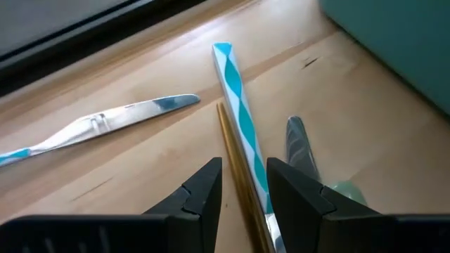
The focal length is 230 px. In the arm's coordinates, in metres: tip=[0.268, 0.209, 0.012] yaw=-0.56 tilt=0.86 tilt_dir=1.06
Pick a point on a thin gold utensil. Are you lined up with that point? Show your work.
Thin gold utensil: pixel (235, 158)
Going straight down, the gripper lands at: (246, 180)
Gap right in the picture ≈ -0.007 m
Gap up in the picture ≈ 0.012 m
Picture right, in the arm's axes = (cos(yaw), sin(yaw)) = (cos(-0.56), sin(-0.56)) = (0.847, -0.531)
Picture up, in the arm's axes = (-sin(yaw), cos(yaw)) = (0.531, 0.847)
Move = gap right × picture right + gap up × picture up = -0.007 × (0.847, -0.531) + 0.012 × (0.531, 0.847) = (0.000, 0.014) m
Goal = tip + move = (0.268, 0.209) + (0.000, 0.014) = (0.268, 0.223) m
Distance to move = √(0.000² + 0.014²) = 0.014 m
Lined up (within 0.02 m)? 0.014 < 0.02, so yes
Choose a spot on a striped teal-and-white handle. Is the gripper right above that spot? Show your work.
Striped teal-and-white handle: pixel (238, 95)
Going straight down, the gripper lands at: (246, 180)
Gap right in the picture ≈ -0.004 m
Gap up in the picture ≈ 0.053 m
Picture right, in the arm's axes = (cos(yaw), sin(yaw)) = (cos(-0.56), sin(-0.56)) = (0.847, -0.531)
Picture up, in the arm's axes = (-sin(yaw), cos(yaw)) = (0.531, 0.847)
Move = gap right × picture right + gap up × picture up = -0.004 × (0.847, -0.531) + 0.053 × (0.531, 0.847) = (0.025, 0.047) m
Goal = tip + move = (0.268, 0.209) + (0.025, 0.047) = (0.293, 0.256) m
Distance to move = √(0.025² + 0.047²) = 0.053 m
Lined up (within 0.02 m)? 0.053 ≥ 0.02, so no
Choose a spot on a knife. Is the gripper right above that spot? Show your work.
Knife: pixel (123, 119)
Going straight down, the gripper lands at: (246, 180)
Gap right in the picture ≈ -0.080 m
Gap up in the picture ≈ 0.041 m
Picture right, in the arm's axes = (cos(yaw), sin(yaw)) = (cos(-0.56), sin(-0.56)) = (0.847, -0.531)
Picture up, in the arm's axes = (-sin(yaw), cos(yaw)) = (0.531, 0.847)
Move = gap right × picture right + gap up × picture up = -0.080 × (0.847, -0.531) + 0.041 × (0.531, 0.847) = (-0.046, 0.077) m
Goal = tip + move = (0.268, 0.209) + (-0.046, 0.077) = (0.222, 0.286) m
Distance to move = √((-0.046)² + 0.077²) = 0.090 m
Lined up (within 0.02 m)? 0.090 ≥ 0.02, so no
